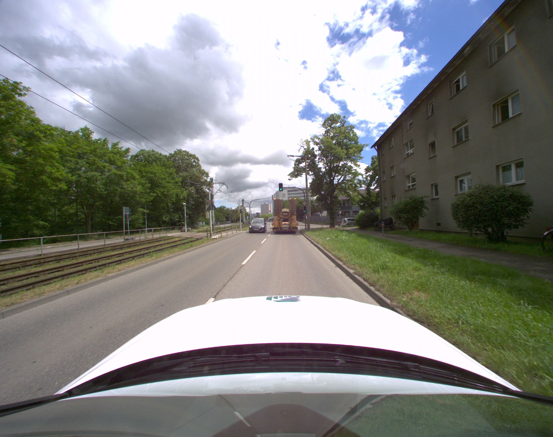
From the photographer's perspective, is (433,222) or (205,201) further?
(205,201)

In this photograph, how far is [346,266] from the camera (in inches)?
240

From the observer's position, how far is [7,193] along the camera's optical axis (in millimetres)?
17150

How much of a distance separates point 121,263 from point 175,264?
9.44 feet

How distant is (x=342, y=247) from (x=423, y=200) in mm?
8913

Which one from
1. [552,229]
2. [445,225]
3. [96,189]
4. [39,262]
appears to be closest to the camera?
[552,229]

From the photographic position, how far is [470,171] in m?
10.8

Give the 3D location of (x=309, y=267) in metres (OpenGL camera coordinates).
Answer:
(0.92, -1.58, -6.68)

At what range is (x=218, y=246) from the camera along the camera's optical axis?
12.1m

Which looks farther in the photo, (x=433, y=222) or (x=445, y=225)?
(x=433, y=222)

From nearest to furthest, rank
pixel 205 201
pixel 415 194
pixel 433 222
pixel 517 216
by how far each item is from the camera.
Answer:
1. pixel 517 216
2. pixel 433 222
3. pixel 415 194
4. pixel 205 201

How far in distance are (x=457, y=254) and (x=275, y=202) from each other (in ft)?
49.3

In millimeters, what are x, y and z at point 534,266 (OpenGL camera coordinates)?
(5911, -1134, -4806)

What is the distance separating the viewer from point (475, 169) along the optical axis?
34.4 ft

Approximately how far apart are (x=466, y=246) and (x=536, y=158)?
4163mm

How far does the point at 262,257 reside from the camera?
8.33 m

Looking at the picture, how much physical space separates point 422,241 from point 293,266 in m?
6.91

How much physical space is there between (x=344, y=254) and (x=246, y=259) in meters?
3.64

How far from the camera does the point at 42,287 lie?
508 centimetres

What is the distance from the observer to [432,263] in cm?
513

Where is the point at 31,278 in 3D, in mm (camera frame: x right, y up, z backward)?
(-8137, -1968, -6755)

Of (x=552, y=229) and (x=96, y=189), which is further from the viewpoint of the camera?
(x=96, y=189)

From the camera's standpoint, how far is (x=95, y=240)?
2253 centimetres
